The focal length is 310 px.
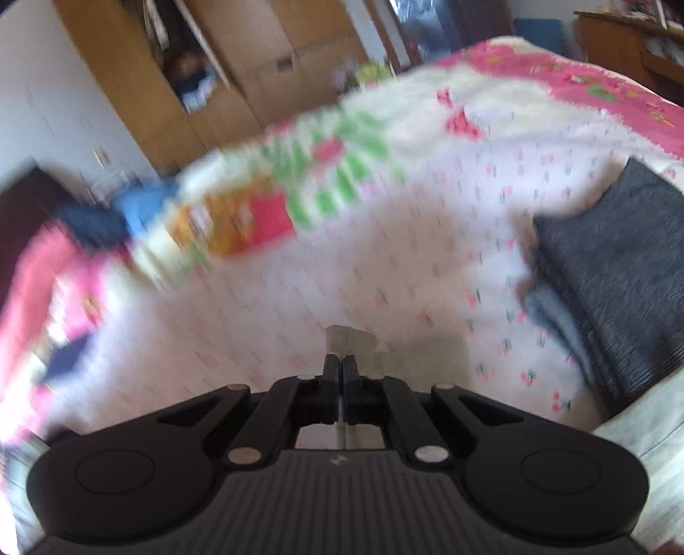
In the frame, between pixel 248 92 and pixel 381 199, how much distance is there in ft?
5.815

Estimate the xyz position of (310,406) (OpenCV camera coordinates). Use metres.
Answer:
(-0.008, 0.035, 0.088)

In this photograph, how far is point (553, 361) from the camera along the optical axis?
0.174 metres

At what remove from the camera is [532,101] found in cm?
40.1

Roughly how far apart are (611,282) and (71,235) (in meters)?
1.081

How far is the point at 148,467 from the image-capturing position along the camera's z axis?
0.047 meters

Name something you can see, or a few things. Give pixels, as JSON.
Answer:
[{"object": "folded dark grey garment", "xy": [616, 278]}]

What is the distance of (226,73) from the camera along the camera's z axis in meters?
1.545

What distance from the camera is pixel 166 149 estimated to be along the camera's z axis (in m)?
1.804

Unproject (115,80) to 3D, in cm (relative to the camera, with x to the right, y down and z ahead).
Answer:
(-145.5, -135.7, 138.9)

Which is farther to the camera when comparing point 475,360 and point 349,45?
point 349,45

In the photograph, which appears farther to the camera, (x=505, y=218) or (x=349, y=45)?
(x=349, y=45)

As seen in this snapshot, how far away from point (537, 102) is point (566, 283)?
42.3 centimetres

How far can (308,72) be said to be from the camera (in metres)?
1.611

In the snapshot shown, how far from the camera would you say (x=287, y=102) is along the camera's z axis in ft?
5.652

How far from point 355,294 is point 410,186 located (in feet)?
0.570

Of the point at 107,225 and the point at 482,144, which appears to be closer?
the point at 482,144

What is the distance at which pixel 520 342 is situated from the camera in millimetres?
194
